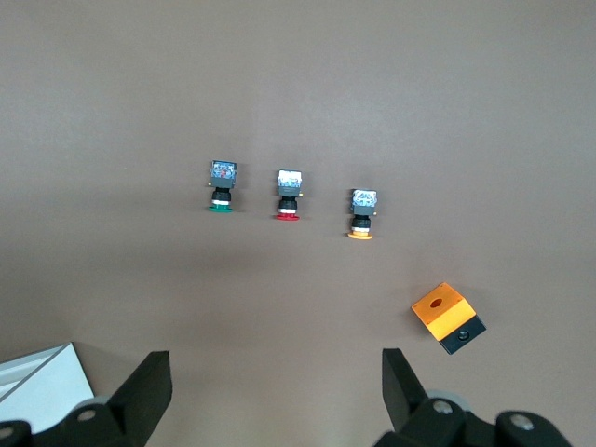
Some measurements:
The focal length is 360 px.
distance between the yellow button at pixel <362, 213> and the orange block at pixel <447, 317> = 0.201 m
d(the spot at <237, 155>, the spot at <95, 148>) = 0.222 m
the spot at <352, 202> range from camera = 0.563 m
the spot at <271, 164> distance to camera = 0.570 m
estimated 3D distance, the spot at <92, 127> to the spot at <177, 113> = 0.135 m
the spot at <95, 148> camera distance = 0.560 m
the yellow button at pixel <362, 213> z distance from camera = 0.560 m
